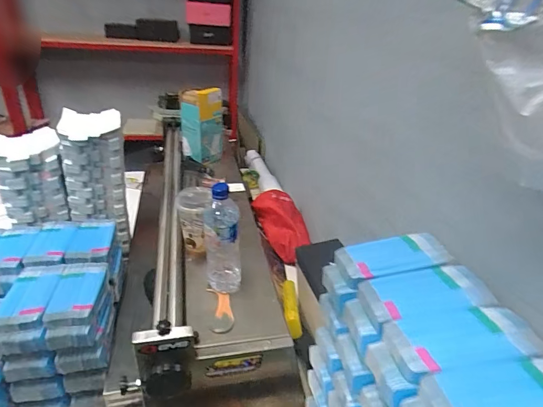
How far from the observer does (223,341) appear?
0.645 meters

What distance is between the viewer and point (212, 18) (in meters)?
1.799

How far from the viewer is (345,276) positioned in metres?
0.496

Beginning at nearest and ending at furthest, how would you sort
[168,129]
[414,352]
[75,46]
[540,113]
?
[540,113]
[414,352]
[168,129]
[75,46]

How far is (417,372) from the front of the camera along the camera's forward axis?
354 millimetres

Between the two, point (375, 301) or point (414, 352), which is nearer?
point (414, 352)

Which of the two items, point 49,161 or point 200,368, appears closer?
point 200,368

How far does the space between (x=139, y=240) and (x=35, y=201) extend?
55.8cm

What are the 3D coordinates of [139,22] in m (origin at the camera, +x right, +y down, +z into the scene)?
(-0.654, -0.901, 1.833)

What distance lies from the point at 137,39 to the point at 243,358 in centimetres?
174.7

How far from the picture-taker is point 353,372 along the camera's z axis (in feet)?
1.467

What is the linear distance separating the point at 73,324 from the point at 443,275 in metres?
0.588

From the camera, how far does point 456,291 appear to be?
436 mm

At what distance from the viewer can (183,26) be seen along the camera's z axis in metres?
1.887

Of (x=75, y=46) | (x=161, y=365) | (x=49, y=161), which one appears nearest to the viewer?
(x=161, y=365)

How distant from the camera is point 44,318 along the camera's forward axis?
61.7 centimetres

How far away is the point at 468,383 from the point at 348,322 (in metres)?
0.148

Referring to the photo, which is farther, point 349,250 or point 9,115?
point 9,115

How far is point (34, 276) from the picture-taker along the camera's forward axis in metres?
0.714

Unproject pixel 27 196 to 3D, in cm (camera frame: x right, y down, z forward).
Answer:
(-54.6, -1.6, 82.5)

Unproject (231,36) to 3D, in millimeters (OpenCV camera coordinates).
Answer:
(-205, -857, 1900)

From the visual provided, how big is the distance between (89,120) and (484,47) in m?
0.882

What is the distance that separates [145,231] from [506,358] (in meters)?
1.238
